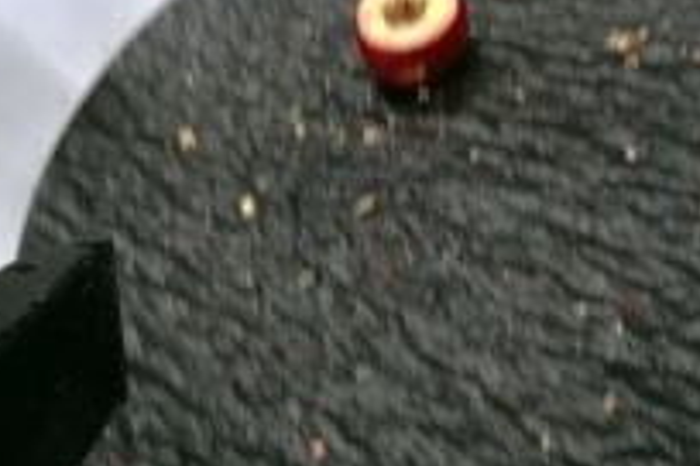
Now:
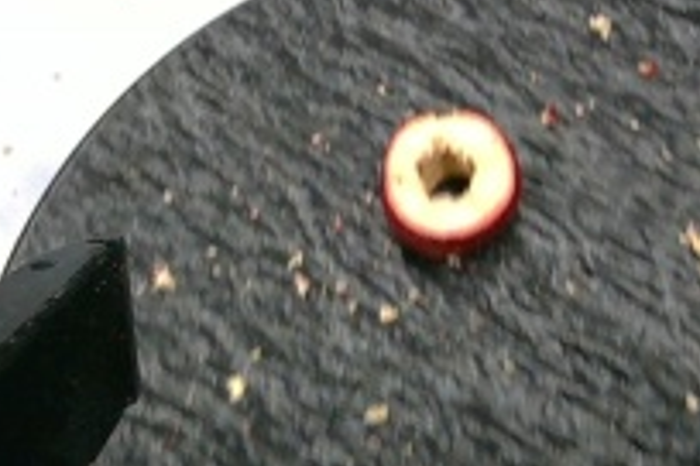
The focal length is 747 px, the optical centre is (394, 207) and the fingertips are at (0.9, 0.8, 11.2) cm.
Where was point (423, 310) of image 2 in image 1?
[399, 133]
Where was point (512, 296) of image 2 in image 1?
[473, 111]
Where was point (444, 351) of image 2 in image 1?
[418, 157]
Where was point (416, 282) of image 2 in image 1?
[393, 111]
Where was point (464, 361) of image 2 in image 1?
[436, 163]
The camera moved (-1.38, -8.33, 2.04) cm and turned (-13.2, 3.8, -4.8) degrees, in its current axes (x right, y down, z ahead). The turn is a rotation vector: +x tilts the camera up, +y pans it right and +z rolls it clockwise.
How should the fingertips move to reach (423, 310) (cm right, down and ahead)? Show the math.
Same point in image 1: (399, 133)
Lens distortion: small
With the camera's turn undone = (399, 133) rotated by (13.2, -3.8, 4.8) degrees = (362, -50)
Disparity in y = -50 - 310 = -360 px
Pixels from centre = -50 - 207 = -257 px
Depth = (focal length × move down - pixels from centre × move ahead) / disparity = (747 × (-8.33) - (-257) × 2.04) / (-360) = (-6222.51 - (-524.28)) / (-360) = -5698.23 / (-360) = 15.8 cm
Right of the camera = (x - centre x) × depth / focal length = (423 - 394) × 15.8 / 747 = 0.6 cm
Down from the camera = (y - centre y) × depth / focal length = (310 - 207) × 15.8 / 747 = 2.2 cm
Offset = (right, down, depth) - fingertips = (0.6, 2.2, 15.8) - (0.9, 0.8, 11.2) = (-0.3, 1.4, 4.6) cm
Between the fingers? no
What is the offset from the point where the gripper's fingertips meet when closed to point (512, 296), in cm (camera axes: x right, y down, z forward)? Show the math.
Same point in image 1: (473, 111)
Lens distortion: small
With the camera's turn undone = (473, 111) rotated by (13.2, -3.8, 4.8) degrees = (442, -66)
Disparity in y = -66 - 296 = -362 px
Pixels from centre = -66 - 207 = -273 px
Depth = (focal length × move down - pixels from centre × move ahead) / disparity = (747 × (-8.33) - (-273) × 2.04) / (-362) = (-6222.51 - (-556.92)) / (-362) = -5665.59 / (-362) = 15.7 cm
Right of the camera = (x - centre x) × depth / focal length = (512 - 394) × 15.7 / 747 = 2.5 cm
Down from the camera = (y - centre y) × depth / focal length = (296 - 207) × 15.7 / 747 = 1.9 cm
Offset = (right, down, depth) - fingertips = (2.5, 1.9, 15.7) - (0.9, 0.8, 11.2) = (1.6, 1.1, 4.5) cm
Between the fingers? no
